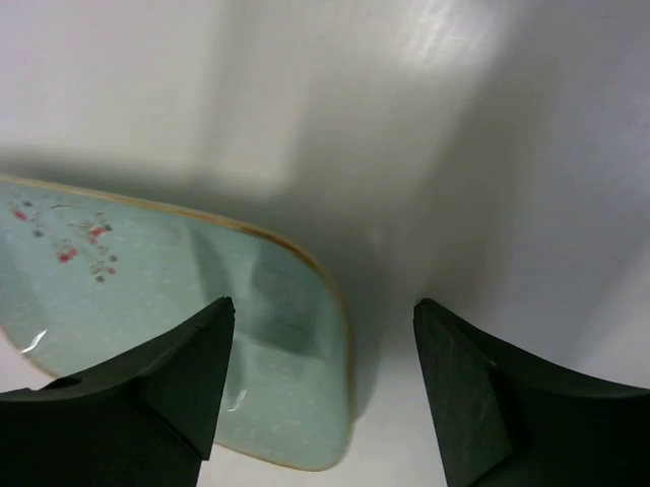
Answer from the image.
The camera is 11.9 centimeters above the table.
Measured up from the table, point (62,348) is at 1.7 centimeters.
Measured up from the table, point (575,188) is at 0.0 centimeters.
